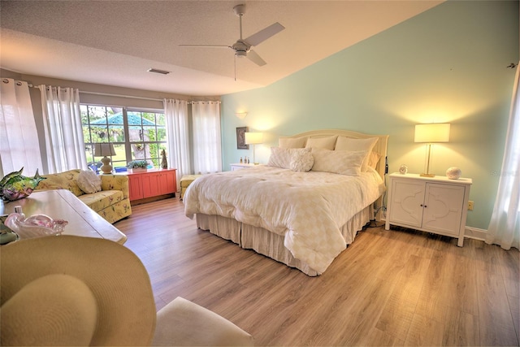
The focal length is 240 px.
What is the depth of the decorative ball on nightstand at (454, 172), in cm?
273.5
